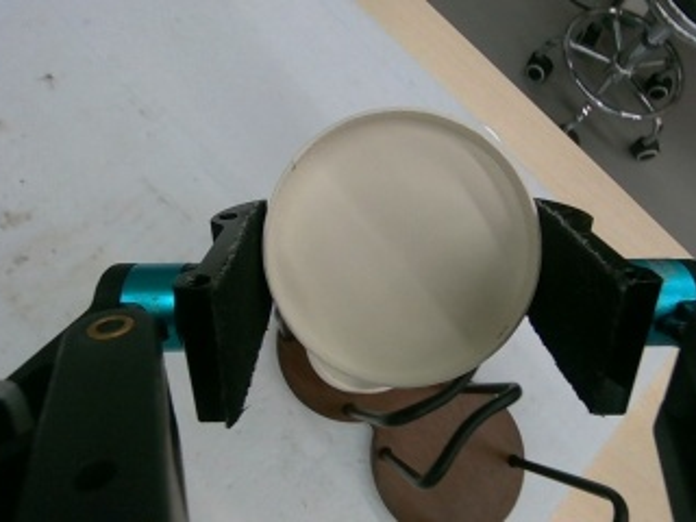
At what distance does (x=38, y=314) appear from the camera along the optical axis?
0.318m

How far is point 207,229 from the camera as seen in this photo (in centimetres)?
34.9

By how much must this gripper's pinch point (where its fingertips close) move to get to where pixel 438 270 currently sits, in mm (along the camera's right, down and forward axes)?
(8, -4, -13)

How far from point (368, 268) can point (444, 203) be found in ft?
0.069

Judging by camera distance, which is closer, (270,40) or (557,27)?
(270,40)

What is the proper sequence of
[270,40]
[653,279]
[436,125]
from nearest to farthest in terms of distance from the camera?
[653,279], [436,125], [270,40]

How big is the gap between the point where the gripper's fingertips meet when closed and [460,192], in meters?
0.028

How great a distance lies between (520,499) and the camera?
1.074 ft

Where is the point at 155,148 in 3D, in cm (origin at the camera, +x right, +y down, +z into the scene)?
(-14.6, -8.5, 36.1)

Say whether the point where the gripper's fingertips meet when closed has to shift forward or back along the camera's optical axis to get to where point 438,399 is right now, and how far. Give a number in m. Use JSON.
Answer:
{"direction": "forward", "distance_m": 0.095}

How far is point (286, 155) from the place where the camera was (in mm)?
374

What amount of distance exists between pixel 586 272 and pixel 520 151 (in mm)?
373

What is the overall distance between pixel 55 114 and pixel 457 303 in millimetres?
374

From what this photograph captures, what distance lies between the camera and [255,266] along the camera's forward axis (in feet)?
0.320

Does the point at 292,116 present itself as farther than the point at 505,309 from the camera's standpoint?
Yes

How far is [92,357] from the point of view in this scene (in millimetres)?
65

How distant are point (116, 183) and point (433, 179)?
1.034ft

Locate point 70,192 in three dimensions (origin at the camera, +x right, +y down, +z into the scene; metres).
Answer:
(-0.199, -0.049, 0.343)

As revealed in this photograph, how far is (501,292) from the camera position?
0.098 metres

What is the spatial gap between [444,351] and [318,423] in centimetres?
24.6

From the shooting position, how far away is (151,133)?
363 millimetres

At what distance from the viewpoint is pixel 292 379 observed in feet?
1.051

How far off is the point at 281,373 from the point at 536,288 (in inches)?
9.92

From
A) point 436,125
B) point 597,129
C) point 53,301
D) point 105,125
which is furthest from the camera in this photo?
point 597,129

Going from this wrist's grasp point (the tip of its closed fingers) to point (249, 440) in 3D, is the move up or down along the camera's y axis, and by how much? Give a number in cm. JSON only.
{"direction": "down", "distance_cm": 11.3}

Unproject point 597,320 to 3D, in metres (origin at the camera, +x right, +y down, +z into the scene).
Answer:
(0.044, 0.010, 0.081)

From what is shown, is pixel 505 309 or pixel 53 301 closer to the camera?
pixel 505 309
